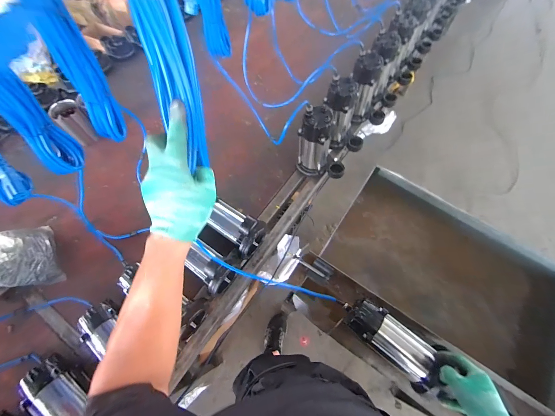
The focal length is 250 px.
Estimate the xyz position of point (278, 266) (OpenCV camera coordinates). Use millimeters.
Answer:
(6, 312, 1340)

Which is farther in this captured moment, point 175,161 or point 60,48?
point 60,48

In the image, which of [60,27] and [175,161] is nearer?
[175,161]

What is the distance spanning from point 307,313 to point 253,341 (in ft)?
2.486

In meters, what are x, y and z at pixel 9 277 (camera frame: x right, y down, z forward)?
(-0.691, 0.178, 0.653)

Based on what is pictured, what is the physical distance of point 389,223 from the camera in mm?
1110

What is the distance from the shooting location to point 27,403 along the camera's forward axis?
0.537m

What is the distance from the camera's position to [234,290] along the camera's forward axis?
2.418 feet

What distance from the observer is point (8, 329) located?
66.8cm

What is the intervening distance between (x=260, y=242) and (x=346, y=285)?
0.926 feet

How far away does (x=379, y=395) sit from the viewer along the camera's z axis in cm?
120.7

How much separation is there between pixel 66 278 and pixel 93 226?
16.0cm

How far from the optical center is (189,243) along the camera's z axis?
34.9 cm

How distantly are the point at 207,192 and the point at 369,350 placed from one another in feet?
1.983

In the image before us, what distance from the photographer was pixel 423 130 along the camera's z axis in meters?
1.945

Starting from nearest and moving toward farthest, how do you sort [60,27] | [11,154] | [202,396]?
[60,27] → [11,154] → [202,396]

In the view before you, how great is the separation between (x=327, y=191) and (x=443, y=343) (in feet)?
3.286

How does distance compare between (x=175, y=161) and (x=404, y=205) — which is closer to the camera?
(x=175, y=161)

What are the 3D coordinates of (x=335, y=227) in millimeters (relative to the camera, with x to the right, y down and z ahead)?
(184, 64, 807)

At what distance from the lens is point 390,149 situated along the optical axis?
193.4 centimetres

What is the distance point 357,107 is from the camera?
94.6 cm

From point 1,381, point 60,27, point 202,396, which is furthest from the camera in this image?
point 202,396

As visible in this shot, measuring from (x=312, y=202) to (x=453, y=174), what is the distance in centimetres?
110.5
